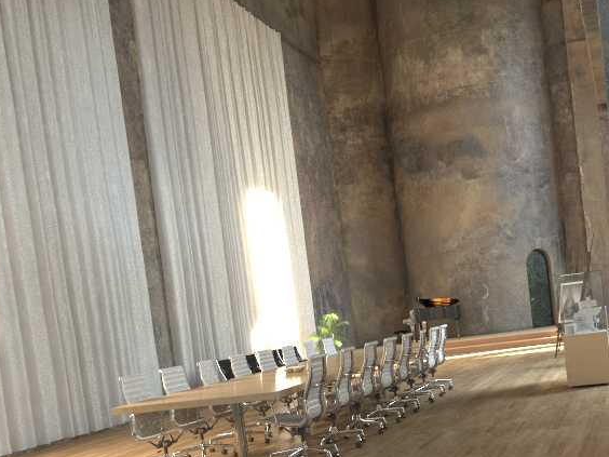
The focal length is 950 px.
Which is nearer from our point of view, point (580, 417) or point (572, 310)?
point (580, 417)

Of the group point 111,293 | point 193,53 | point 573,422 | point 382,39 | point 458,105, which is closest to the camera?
point 573,422

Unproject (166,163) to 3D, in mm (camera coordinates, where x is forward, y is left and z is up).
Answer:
(18185, 2495, 1138)

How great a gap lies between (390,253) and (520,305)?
14.9 feet

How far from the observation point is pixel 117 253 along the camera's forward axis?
15.9 meters

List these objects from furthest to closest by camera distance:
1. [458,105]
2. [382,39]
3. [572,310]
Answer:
[572,310], [382,39], [458,105]

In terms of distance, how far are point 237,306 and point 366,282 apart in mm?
9364

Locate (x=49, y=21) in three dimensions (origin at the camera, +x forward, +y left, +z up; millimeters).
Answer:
(15278, 3752, 3005)

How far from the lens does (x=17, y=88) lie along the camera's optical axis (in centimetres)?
1418

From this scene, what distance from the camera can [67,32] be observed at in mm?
15736

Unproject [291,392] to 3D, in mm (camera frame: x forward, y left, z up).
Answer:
(8567, 130, -1482)

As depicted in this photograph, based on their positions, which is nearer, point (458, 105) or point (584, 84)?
point (584, 84)

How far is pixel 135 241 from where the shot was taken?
1657 cm

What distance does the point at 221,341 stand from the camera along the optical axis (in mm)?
19170

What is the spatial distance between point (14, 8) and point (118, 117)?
278 cm

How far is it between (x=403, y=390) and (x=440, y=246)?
1269cm

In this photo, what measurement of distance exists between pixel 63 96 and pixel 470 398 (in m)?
7.70

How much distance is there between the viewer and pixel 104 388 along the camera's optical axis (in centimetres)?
1480

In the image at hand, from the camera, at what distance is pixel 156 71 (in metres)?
18.4

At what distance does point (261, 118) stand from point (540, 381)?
449 inches

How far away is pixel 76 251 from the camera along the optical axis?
584 inches

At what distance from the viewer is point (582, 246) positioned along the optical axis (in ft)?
92.3
